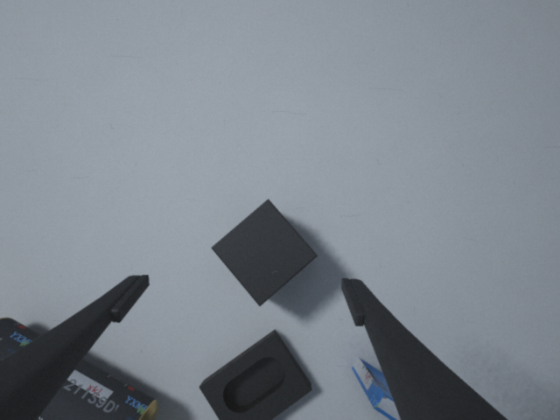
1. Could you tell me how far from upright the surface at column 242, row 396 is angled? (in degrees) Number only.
90
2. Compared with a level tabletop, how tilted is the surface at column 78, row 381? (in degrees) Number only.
60
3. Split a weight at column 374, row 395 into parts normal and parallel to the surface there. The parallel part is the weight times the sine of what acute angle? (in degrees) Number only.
90
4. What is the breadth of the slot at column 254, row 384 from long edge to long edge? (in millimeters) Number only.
24
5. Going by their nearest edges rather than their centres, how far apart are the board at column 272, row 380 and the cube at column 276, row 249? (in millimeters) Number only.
25
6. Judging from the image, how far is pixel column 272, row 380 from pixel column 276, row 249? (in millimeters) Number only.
108
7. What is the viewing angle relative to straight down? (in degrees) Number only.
7
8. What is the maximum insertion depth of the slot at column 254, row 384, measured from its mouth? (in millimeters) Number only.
12
